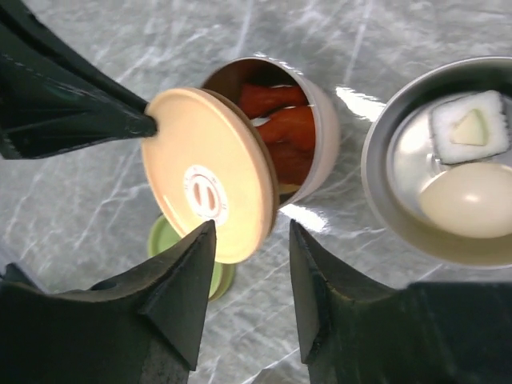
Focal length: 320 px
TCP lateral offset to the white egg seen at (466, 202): 13 cm to the right
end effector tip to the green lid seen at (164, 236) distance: 24 cm
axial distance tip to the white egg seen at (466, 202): 4 cm
